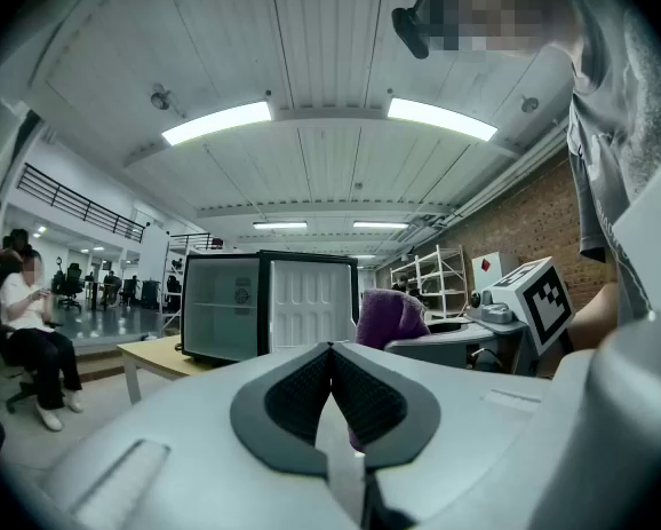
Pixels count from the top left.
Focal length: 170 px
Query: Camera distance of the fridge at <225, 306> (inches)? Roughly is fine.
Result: around 30 inches
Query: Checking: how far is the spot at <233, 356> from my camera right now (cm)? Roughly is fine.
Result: around 62 centimetres
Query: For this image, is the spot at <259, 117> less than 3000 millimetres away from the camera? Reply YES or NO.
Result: YES
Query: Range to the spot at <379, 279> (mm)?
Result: around 4359 millimetres
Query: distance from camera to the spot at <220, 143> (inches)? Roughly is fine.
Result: around 65 inches
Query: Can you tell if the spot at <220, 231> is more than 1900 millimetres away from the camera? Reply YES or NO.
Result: YES
